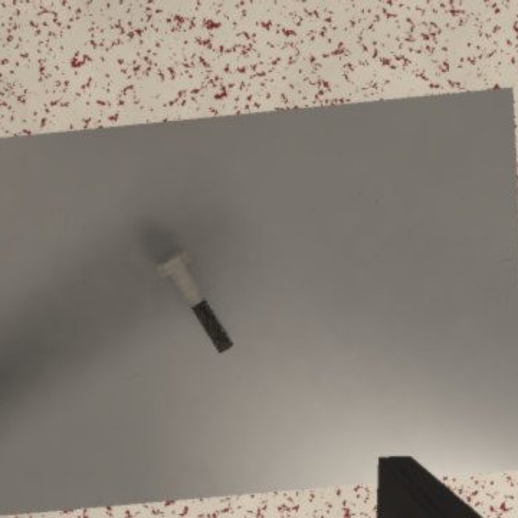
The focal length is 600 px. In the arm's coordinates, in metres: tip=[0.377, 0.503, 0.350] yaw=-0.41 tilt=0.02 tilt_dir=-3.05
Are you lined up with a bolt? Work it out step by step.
Bolt: at (194, 300)
Where the gripper would land: (178, 301)
Gap right in the image ≈ 0.010 m
Gap up in the image ≈ 0.003 m
Image right, in the arm's axes = (cos(yaw), sin(yaw)) = (cos(-0.41), sin(-0.41)) = (0.917, -0.399)
Image up, in the arm's axes = (-sin(yaw), cos(yaw)) = (0.399, 0.917)
Move = gap right * image right + gap up * image up = 0.010 * (0.917, -0.399) + 0.003 * (0.399, 0.917) = (0.010, -0.001) m
New position = tip + move = (0.377, 0.503) + (0.010, -0.001) = (0.387, 0.502) m
Distance to move = sqrt(0.010^2 + (-0.001)^2) = 0.010 m
Lined up (within 0.02 m)? 0.010 < 0.02, so yes
